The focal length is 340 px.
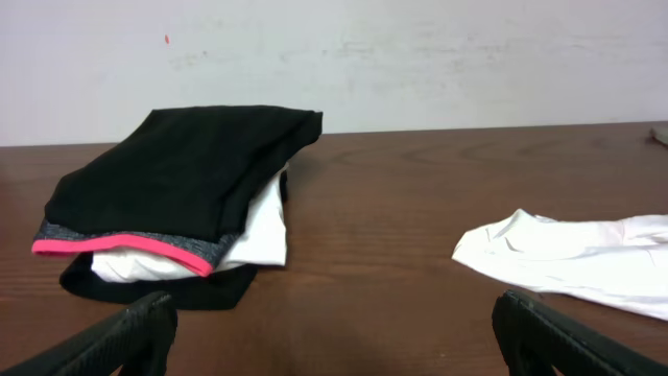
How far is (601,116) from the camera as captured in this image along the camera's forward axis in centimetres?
64.2

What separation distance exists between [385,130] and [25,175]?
576 millimetres

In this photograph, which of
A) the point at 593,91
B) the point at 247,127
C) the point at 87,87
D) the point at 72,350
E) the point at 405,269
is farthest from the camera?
the point at 593,91

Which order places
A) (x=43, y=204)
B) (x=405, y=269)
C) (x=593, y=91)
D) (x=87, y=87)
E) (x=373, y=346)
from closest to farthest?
(x=373, y=346) < (x=405, y=269) < (x=43, y=204) < (x=87, y=87) < (x=593, y=91)

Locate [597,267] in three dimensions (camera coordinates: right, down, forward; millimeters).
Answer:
(241, 73, 310)

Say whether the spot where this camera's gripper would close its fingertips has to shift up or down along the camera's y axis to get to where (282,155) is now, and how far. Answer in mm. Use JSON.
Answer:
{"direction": "up", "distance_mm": 69}

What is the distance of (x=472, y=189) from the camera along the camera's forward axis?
0.455m

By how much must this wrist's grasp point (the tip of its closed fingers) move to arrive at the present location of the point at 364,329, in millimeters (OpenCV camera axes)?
(24, 81, 181)

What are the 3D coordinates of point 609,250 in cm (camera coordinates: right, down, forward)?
(26.4, 5.9, 32.5)

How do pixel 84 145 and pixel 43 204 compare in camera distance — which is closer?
pixel 43 204

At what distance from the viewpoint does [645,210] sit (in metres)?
0.409

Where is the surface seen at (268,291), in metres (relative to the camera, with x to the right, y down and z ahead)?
(-0.062, 0.094, 0.310)

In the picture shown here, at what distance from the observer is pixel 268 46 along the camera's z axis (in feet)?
1.764

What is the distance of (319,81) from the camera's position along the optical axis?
1.879ft

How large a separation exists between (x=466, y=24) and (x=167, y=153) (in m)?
0.485

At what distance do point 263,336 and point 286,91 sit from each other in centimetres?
41.9

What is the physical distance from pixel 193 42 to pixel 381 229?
41.4 centimetres

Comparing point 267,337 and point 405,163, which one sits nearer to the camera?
point 267,337

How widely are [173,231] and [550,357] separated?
0.263 metres

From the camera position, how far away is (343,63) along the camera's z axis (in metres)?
0.560

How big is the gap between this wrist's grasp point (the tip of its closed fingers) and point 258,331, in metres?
0.208

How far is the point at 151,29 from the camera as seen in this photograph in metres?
0.515

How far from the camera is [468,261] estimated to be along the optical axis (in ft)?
1.111

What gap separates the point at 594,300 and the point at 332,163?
0.354 meters

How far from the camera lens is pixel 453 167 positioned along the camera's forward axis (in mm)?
508

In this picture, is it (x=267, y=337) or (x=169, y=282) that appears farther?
(x=169, y=282)

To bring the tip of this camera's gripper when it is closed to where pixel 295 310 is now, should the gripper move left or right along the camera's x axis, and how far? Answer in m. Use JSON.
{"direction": "left", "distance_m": 0.034}
